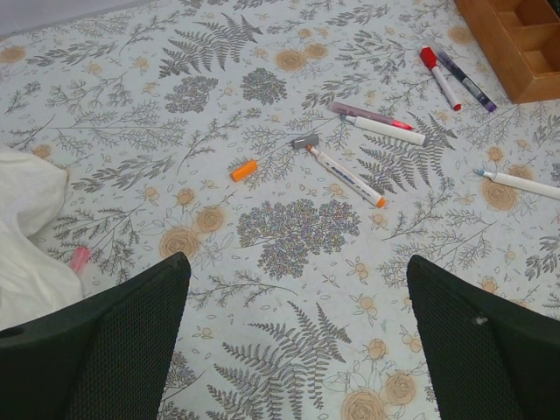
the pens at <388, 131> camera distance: 450 mm
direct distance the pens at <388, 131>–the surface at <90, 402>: 428 mm
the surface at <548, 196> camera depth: 419 mm
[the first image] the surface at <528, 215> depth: 412 mm
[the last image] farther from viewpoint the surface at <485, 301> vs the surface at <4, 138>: The surface at <4, 138>
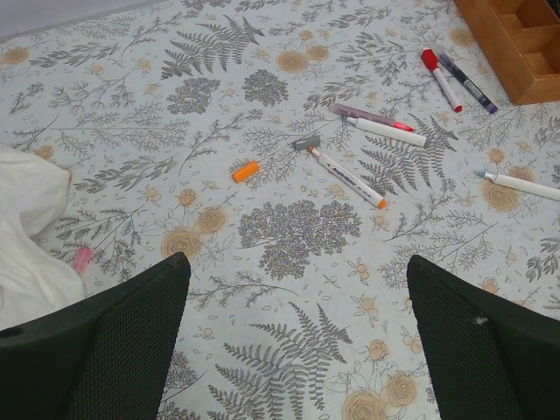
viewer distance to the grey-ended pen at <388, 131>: 451 mm
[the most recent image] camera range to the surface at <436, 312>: 114 mm
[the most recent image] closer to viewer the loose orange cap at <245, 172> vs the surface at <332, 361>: The surface at <332, 361>
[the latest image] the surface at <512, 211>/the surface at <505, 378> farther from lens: The surface at <512, 211>
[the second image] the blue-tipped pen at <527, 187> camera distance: 420 mm
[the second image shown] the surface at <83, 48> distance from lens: 512 mm
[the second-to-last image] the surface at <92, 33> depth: 521 mm
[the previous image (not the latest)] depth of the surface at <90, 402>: 82 mm
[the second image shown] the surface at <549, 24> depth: 507 mm
